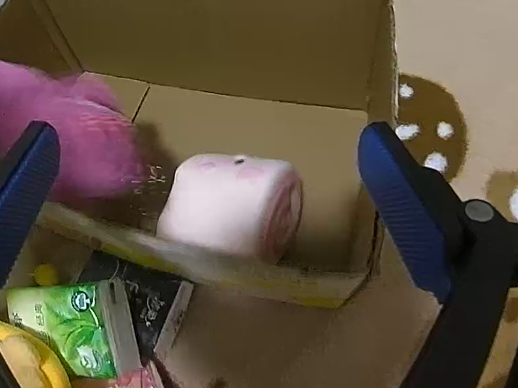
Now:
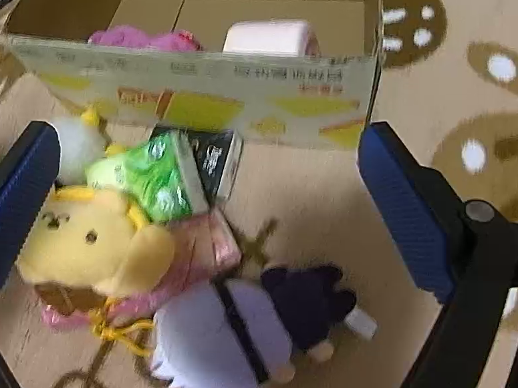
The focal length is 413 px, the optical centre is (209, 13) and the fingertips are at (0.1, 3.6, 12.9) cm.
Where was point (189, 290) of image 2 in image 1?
out of view
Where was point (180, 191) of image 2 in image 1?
[105, 353]
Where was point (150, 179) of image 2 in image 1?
[72, 331]
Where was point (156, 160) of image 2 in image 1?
[79, 312]
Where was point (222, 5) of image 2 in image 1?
[194, 100]
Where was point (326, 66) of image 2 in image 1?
[295, 275]
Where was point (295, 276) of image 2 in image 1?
out of view
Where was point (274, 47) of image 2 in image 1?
[235, 203]
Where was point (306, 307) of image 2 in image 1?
out of view
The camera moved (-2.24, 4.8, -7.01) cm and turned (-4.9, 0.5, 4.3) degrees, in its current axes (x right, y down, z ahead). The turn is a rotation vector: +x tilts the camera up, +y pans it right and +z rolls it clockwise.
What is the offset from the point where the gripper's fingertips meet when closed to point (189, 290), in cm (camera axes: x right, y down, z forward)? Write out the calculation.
In image 1: out of view, so can't triangulate
Estimated depth ≈ 18.8 cm
Right of the camera ≈ -1.1 cm
Down from the camera ≈ 15.1 cm
Offset = (right, down, depth) - fingertips = (-1.1, 15.1, 18.8) - (0.1, 3.6, 12.9) = (-1.2, 11.5, 5.9) cm
Would the fingertips close on that exact spot? no
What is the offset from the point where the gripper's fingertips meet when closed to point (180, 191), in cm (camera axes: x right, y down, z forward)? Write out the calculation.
In image 1: (105, 353)
Lens distortion: too large to triangulate
Estimated depth ≈ 22.6 cm
Right of the camera ≈ -1.7 cm
Down from the camera ≈ 10.5 cm
Offset = (right, down, depth) - fingertips = (-1.7, 10.5, 22.6) - (0.1, 3.6, 12.9) = (-1.8, 6.9, 9.7) cm
Would the fingertips close on that exact spot? no
